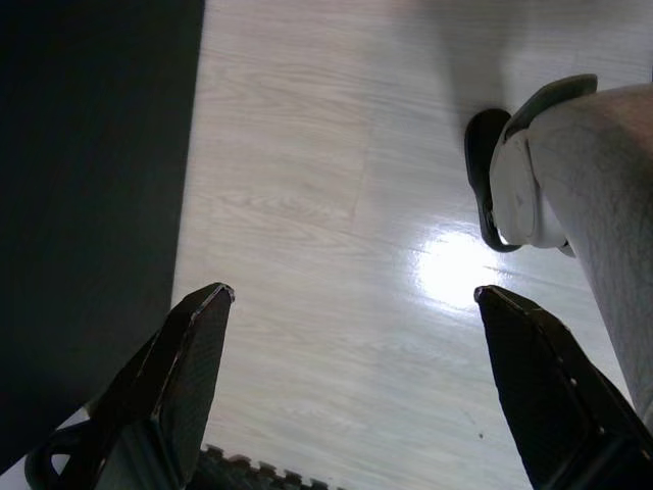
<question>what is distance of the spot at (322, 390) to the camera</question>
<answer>709 millimeters</answer>
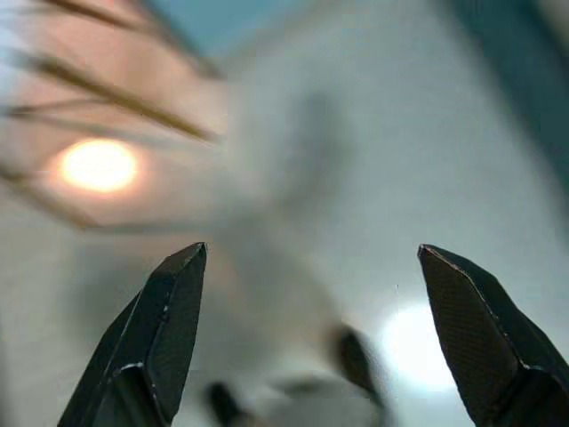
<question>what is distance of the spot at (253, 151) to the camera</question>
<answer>855 millimeters</answer>
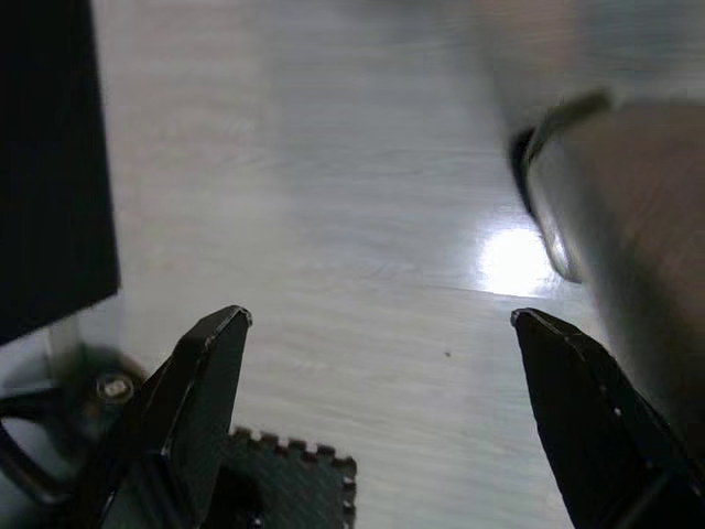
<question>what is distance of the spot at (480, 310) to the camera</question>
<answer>610 millimeters</answer>
